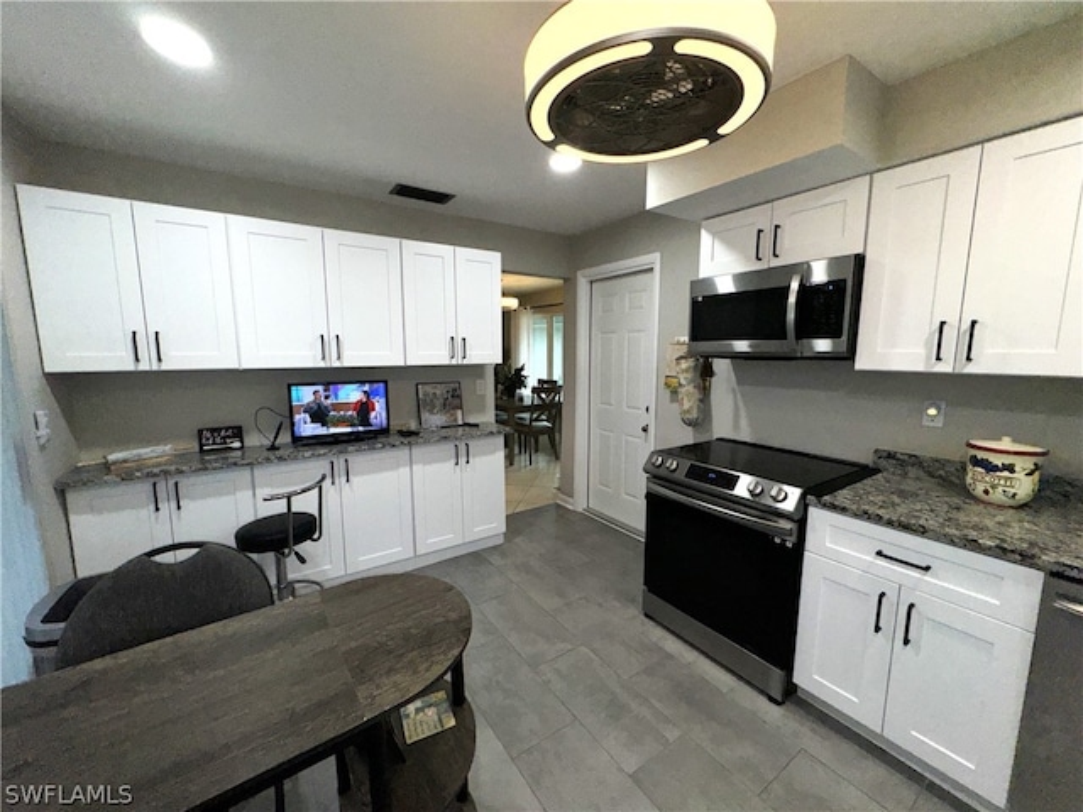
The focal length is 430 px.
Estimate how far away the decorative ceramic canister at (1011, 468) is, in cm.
151.1
